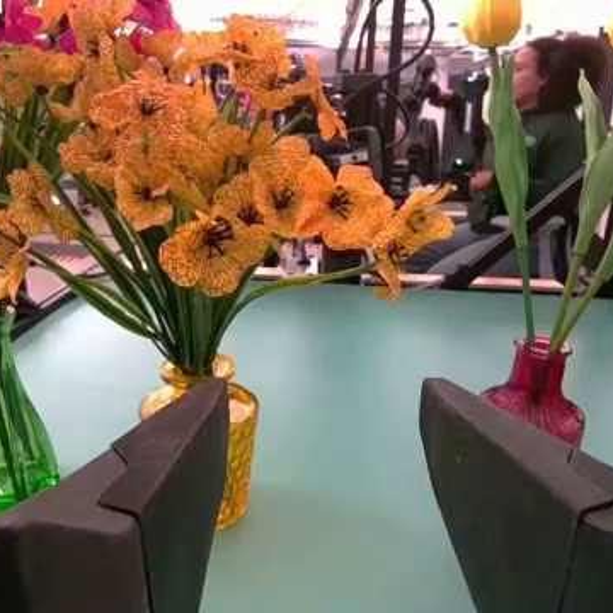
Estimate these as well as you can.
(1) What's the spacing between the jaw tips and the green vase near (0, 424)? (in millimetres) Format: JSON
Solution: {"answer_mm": 308}
